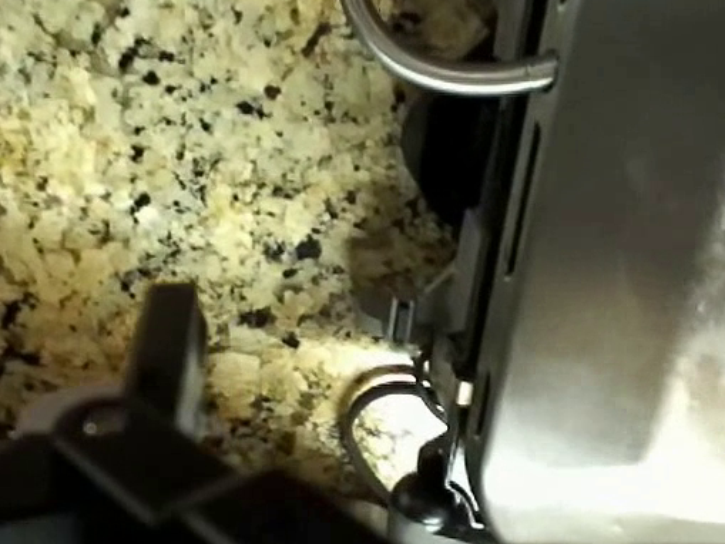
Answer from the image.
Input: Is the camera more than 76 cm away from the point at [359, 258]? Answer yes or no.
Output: no
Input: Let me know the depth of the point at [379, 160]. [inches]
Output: Estimated at 18.6 in.
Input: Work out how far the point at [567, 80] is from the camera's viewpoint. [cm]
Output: Estimated at 31.6 cm.
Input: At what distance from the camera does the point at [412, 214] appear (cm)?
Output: 48.3 cm from the camera.
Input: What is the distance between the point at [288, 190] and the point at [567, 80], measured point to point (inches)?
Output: It comes to 7.4 in.
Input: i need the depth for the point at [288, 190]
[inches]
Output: 18.8 in from the camera.
